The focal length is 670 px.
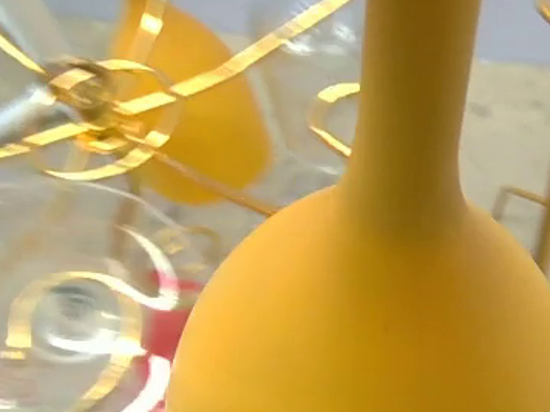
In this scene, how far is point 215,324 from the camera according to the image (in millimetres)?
86

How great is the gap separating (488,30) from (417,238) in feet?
2.06

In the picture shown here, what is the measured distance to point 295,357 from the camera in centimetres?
7.8

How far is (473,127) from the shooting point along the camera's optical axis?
2.030 ft

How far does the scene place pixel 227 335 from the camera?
0.08 meters

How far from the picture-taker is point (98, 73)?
260 millimetres

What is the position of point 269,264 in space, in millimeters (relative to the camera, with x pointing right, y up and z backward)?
(0, -7, -84)

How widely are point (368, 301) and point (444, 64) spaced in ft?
0.09

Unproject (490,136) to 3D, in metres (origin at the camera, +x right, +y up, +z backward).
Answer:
(0.201, 0.066, -0.608)

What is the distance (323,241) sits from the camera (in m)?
0.08

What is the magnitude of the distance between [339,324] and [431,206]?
17mm

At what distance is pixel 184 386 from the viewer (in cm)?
8.8

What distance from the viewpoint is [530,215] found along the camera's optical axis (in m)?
0.55

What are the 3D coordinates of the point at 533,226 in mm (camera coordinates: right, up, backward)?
(220, -16, -545)

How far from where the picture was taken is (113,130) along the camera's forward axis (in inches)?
10.03

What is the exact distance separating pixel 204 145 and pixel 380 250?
0.32m

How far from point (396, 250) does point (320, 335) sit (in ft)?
0.04
